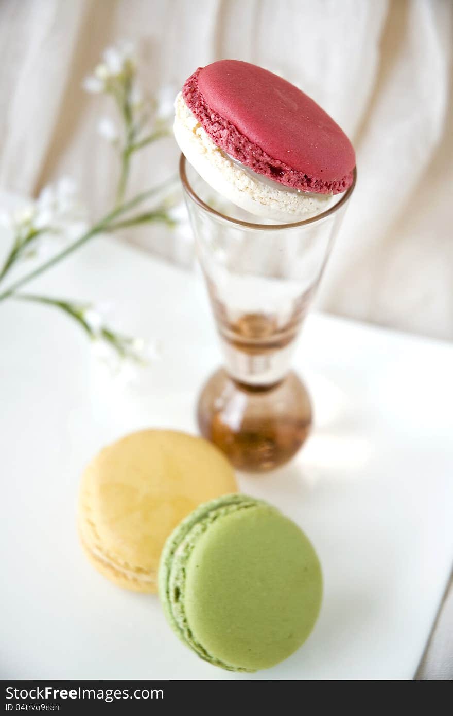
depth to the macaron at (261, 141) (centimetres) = 22.7
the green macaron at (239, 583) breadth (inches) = 1.8
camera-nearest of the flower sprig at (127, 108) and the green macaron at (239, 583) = green macaron
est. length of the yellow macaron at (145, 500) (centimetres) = 4.7
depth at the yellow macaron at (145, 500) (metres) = 0.284
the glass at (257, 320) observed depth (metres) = 0.296
